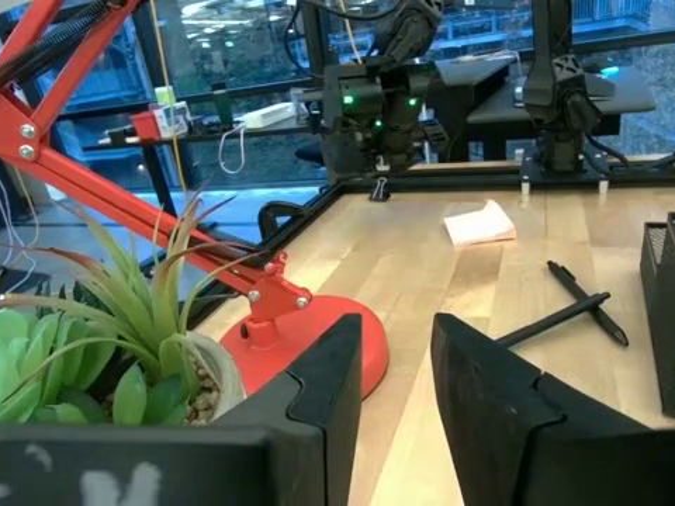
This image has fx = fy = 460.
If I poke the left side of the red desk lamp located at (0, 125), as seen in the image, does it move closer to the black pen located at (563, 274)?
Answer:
yes
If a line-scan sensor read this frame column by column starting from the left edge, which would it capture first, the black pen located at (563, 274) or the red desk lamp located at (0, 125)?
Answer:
the red desk lamp
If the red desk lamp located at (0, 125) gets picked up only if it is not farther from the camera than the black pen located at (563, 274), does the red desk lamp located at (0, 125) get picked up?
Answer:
yes
